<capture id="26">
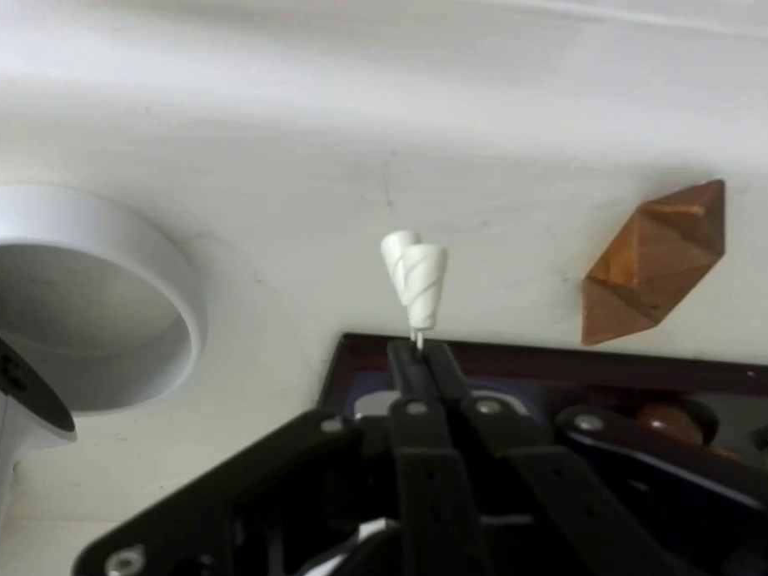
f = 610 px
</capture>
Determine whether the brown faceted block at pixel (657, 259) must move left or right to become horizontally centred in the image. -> left
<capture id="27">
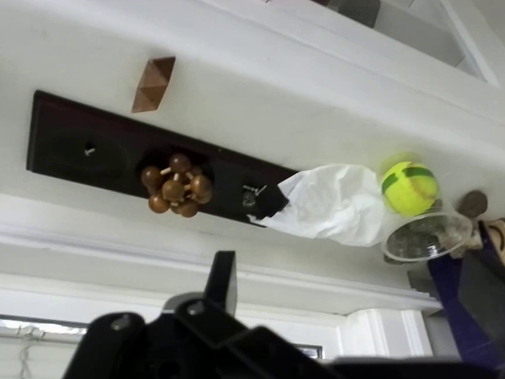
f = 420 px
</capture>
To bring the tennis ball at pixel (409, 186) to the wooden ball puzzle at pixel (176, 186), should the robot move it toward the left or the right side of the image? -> left
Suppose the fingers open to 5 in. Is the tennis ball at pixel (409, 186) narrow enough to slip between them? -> yes
